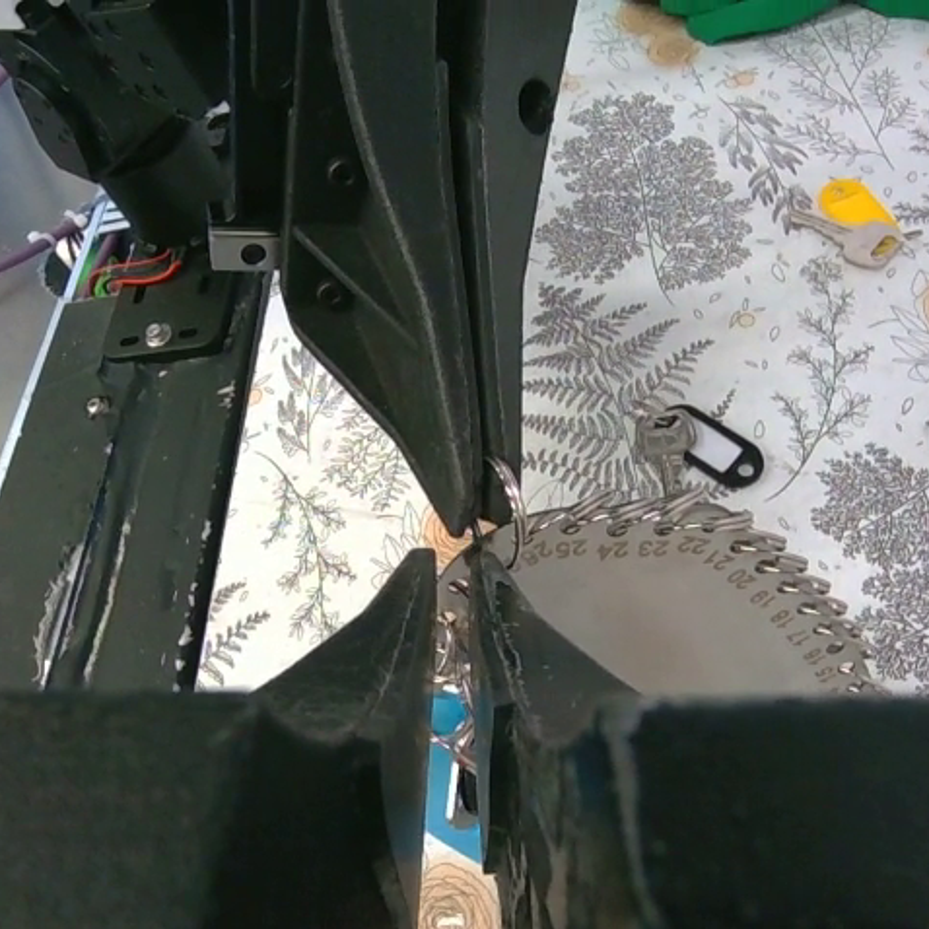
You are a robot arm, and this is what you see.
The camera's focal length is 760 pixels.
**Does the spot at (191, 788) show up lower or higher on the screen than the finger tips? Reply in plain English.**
The spot at (191, 788) is lower in the shot.

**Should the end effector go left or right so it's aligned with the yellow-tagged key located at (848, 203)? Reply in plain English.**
Should be right.

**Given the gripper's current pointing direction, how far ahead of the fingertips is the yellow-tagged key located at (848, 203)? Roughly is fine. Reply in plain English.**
Close to 254 millimeters.

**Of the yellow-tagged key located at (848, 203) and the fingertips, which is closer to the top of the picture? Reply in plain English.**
The yellow-tagged key located at (848, 203) is closer to the top edge than the fingertips.

